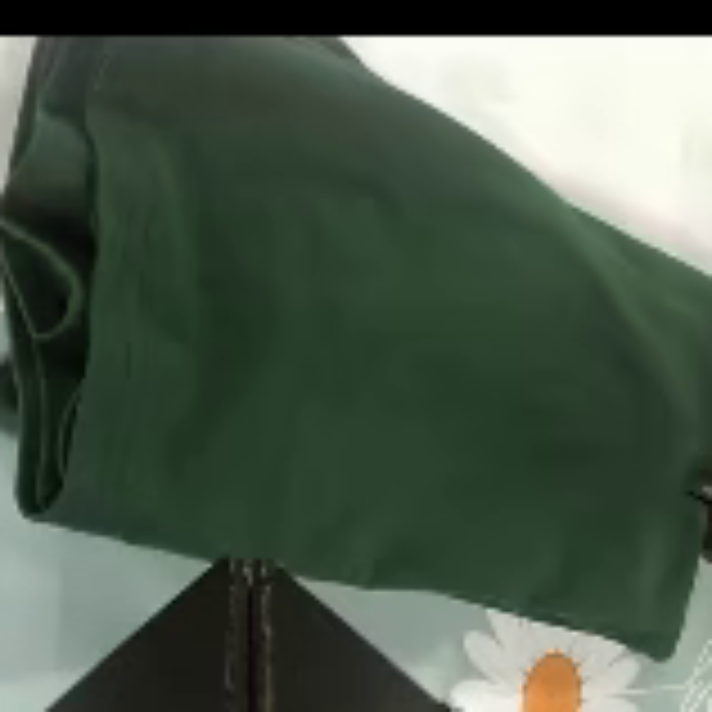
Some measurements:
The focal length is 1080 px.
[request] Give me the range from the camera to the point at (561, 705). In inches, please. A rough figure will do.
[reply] approximately 18 in
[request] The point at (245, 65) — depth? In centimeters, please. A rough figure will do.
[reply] approximately 36 cm
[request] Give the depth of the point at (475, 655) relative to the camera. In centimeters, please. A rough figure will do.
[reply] approximately 44 cm
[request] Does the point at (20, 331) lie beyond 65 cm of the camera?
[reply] no
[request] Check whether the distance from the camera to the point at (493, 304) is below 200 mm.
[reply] no
